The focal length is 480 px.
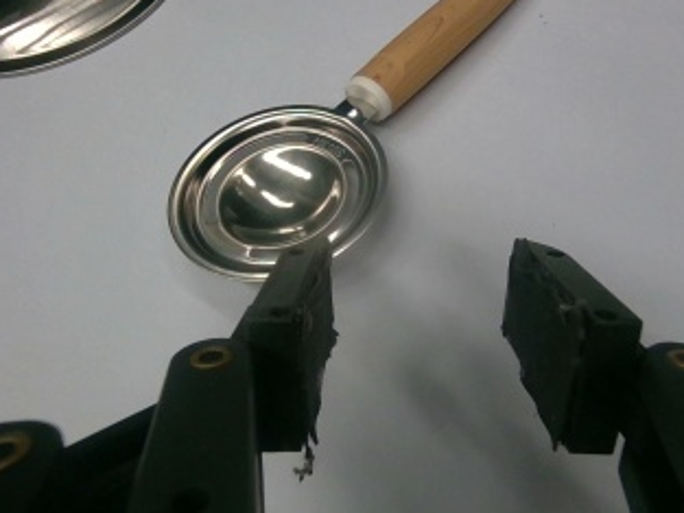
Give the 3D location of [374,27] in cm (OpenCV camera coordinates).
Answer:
(1.5, -10.3, 21.1)

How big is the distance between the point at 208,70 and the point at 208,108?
0.078 ft

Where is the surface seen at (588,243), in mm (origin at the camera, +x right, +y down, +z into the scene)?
(78, -4, 146)

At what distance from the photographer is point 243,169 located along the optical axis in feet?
0.55

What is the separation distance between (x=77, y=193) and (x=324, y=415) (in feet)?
0.43

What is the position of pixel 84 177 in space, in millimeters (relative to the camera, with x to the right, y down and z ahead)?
(-102, -31, 194)

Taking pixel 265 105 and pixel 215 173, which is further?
pixel 265 105

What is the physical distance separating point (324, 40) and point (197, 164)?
0.09 m

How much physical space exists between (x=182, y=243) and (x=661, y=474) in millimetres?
137

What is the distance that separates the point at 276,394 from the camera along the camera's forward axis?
0.246 feet

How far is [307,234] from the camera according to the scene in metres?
0.15

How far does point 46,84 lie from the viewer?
0.744 feet

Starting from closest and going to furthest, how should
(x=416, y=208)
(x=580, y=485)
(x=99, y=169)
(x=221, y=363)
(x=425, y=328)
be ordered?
1. (x=221, y=363)
2. (x=580, y=485)
3. (x=425, y=328)
4. (x=416, y=208)
5. (x=99, y=169)

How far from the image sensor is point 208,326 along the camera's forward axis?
15.4cm

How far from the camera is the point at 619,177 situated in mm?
155

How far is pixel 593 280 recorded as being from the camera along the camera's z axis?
0.08 m

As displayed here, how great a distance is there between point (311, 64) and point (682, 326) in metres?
0.17

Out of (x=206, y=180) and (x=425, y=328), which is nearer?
(x=425, y=328)

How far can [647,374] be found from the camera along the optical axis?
64 mm

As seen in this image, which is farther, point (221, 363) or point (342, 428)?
point (342, 428)

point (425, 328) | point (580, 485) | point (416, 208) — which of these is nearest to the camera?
point (580, 485)

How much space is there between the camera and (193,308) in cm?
15.8

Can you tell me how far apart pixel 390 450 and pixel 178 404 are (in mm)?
81
